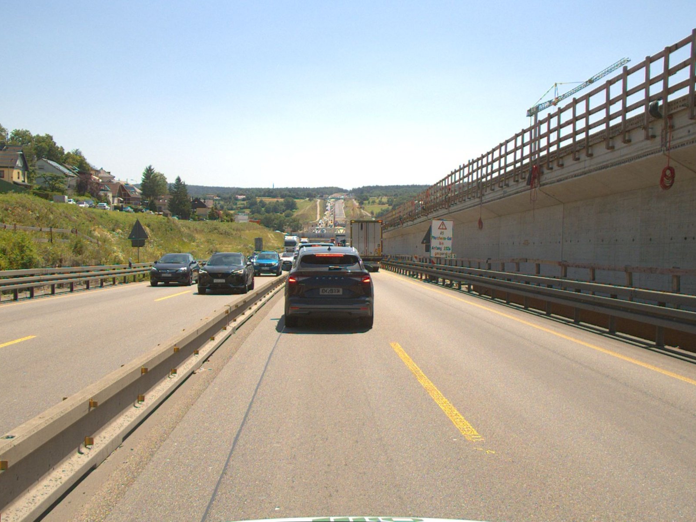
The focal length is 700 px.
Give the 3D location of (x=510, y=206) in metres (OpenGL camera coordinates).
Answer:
(7.85, 2.49, -34.09)

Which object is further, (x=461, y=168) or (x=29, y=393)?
(x=461, y=168)

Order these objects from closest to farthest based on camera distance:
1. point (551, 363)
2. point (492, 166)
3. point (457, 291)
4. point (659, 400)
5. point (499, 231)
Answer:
point (659, 400)
point (551, 363)
point (457, 291)
point (492, 166)
point (499, 231)

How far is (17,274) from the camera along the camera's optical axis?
21861 millimetres

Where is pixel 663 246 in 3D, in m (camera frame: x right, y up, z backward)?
(8.70, 0.38, -19.60)

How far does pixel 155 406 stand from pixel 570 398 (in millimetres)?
4317

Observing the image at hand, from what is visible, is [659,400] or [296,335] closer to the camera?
[659,400]

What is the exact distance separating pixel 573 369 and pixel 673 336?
510 cm

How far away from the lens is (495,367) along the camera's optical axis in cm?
959

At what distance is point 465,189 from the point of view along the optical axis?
1656 inches

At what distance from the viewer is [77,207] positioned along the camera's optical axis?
232 feet

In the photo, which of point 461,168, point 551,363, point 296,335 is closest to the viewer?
point 551,363

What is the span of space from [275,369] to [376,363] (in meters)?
1.44

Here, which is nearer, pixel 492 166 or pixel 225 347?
pixel 225 347

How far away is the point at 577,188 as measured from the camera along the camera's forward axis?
24754 millimetres

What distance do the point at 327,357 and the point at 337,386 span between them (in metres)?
2.18

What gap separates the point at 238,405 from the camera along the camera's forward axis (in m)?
7.05

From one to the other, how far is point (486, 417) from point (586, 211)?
2021 centimetres

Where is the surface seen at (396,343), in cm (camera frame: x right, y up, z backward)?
(82, -132, -1186)

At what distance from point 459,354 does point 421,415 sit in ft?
12.9

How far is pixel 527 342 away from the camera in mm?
12169

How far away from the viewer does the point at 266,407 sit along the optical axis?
22.8 ft

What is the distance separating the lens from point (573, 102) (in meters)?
23.1
